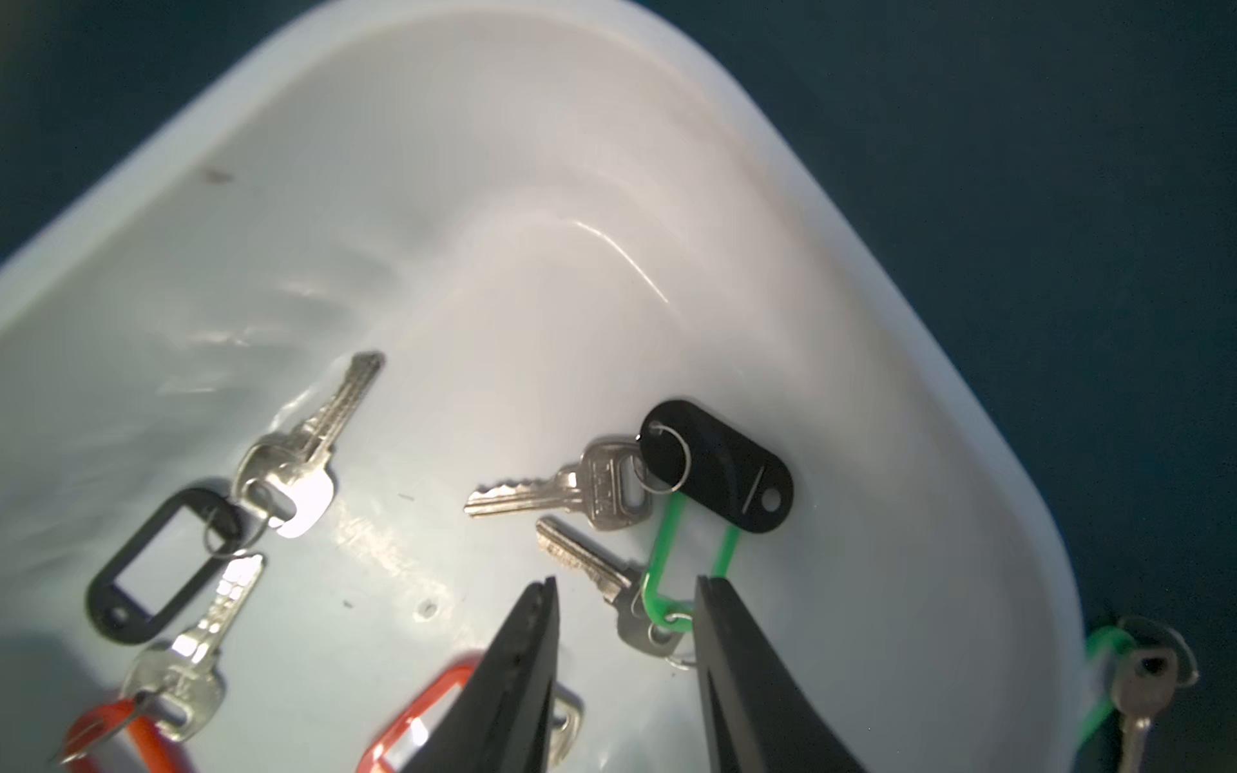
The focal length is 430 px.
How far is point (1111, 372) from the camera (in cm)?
13.8
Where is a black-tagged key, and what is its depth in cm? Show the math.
Location: (741, 484)
Edges: (644, 421), (789, 510)
Span in pixels = sqrt((789 - 644)^2 + (510 - 421)^2) = 170 px
Physical span: about 4.8 cm
Depth = focal length * physical span / span in pixels = 430 * 4.8 / 170 = 12.1 cm
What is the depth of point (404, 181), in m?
0.08
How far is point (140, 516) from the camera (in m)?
0.11
